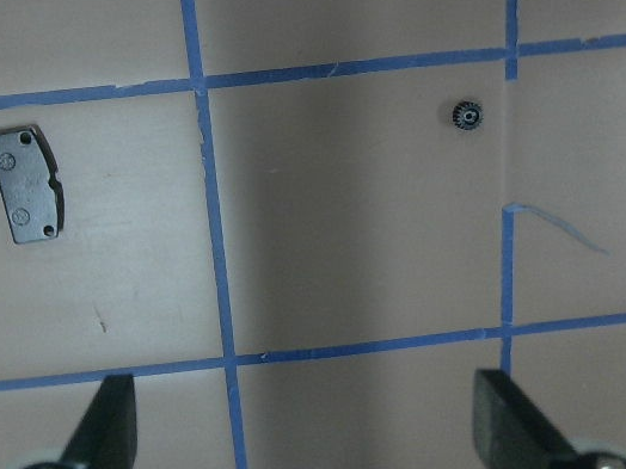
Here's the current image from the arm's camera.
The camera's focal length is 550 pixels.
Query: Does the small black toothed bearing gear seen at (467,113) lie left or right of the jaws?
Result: Right
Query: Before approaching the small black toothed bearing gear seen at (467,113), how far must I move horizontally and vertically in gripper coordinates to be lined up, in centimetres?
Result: 15.0 centimetres to the right, 8.1 centimetres up
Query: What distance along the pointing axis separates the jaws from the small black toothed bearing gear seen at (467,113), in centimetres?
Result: Around 28.6 centimetres
